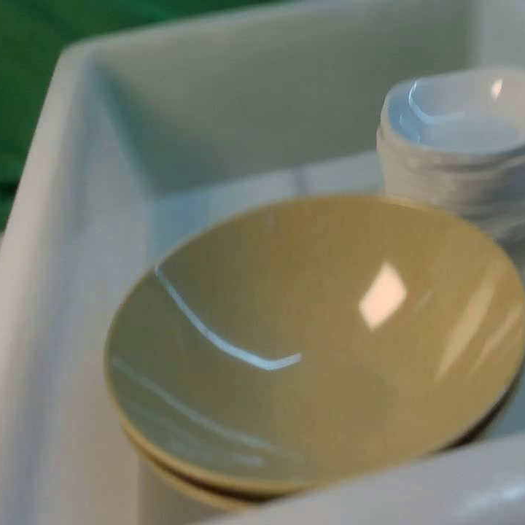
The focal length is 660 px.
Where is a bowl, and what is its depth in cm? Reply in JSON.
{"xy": [319, 334], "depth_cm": 43.3}
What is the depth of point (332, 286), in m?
0.44
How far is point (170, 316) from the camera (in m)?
0.40
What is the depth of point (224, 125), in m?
0.63
